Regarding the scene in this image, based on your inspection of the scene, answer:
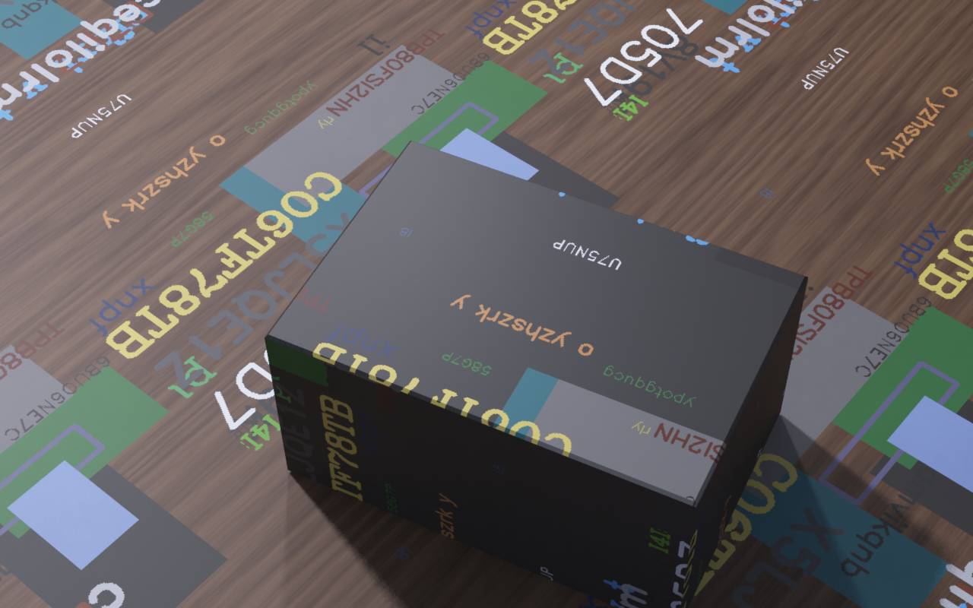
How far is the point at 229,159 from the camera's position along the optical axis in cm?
54.5

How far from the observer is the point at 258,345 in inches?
19.51

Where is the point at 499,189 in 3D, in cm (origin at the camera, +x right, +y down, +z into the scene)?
(0.4, -3.1, 45.3)

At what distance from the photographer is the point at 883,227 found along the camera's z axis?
523mm

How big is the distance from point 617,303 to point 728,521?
72mm

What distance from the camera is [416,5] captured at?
1.949 ft

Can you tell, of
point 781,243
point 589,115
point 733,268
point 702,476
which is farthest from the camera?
point 589,115

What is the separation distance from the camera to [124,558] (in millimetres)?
449

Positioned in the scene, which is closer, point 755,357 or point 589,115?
point 755,357

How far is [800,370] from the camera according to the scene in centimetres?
48.7

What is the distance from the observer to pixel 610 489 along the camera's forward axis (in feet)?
1.308

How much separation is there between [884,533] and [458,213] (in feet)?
0.468

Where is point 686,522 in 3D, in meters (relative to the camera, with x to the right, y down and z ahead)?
(0.047, 0.051, 0.394)

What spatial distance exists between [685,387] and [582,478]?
34 mm

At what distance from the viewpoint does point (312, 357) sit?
0.418m

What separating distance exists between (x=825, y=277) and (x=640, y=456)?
0.458ft

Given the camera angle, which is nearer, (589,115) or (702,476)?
(702,476)

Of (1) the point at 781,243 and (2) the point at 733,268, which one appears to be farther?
(1) the point at 781,243

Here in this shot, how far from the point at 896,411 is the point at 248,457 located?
0.183 meters

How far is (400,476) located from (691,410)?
0.271 feet

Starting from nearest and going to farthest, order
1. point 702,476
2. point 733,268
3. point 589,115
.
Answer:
point 702,476 → point 733,268 → point 589,115

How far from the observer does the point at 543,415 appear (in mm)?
404

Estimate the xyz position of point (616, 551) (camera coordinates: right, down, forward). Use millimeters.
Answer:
(32, 61, 417)
